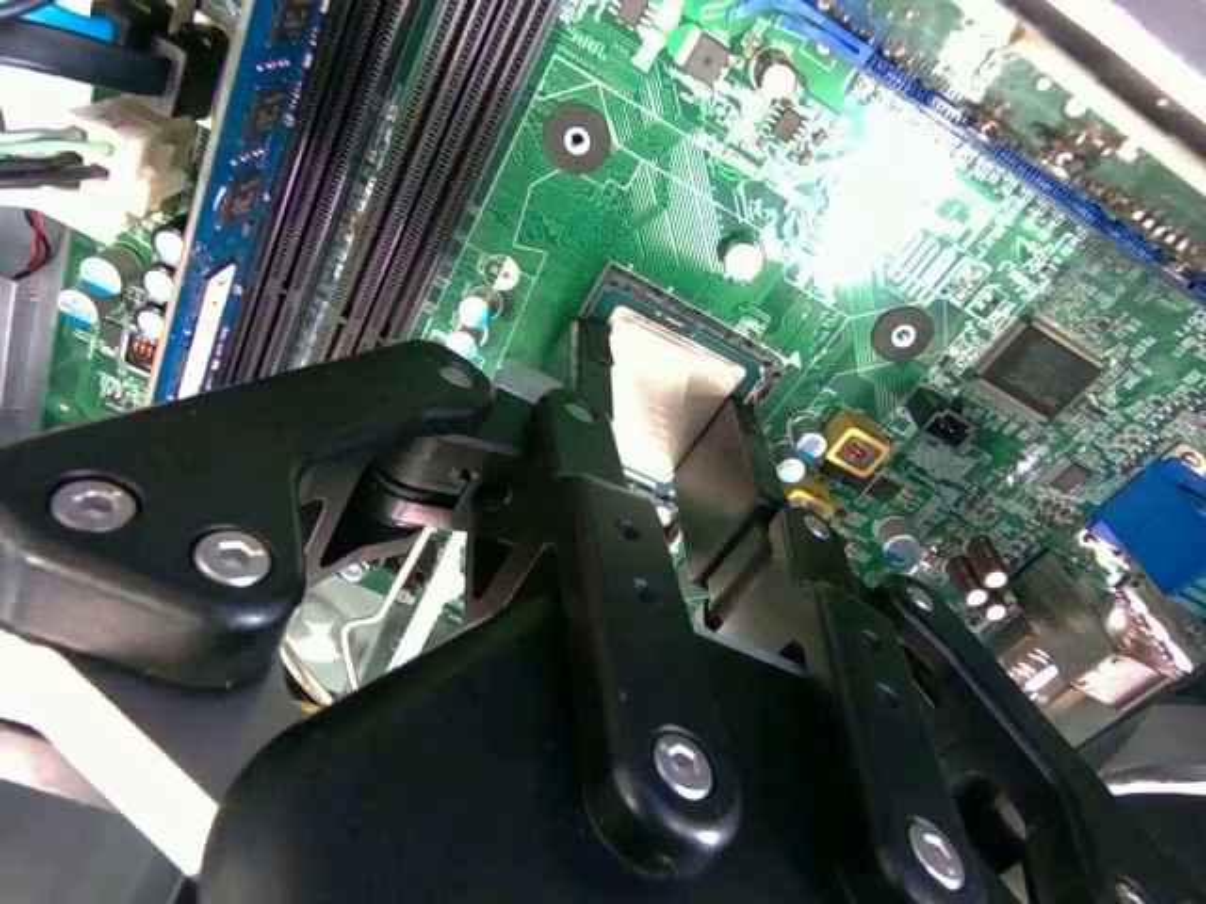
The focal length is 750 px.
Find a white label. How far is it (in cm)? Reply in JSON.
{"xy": [219, 283], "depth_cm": 13.0}
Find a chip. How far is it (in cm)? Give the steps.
Pixel: (1037, 371)
Edges: (1008, 408), (1066, 336)
Apparent size = sqrt((1066 - 1008)^2 + (408 - 336)^2) = 92 px
True size ≈ 1.8 cm
Depth = focal length * true size / apparent size = 750 * 1.8 / 92 = 14.7 cm
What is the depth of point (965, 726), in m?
0.10
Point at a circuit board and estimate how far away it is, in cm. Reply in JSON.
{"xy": [877, 215], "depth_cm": 14.0}
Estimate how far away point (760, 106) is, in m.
0.13
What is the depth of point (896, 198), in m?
0.14
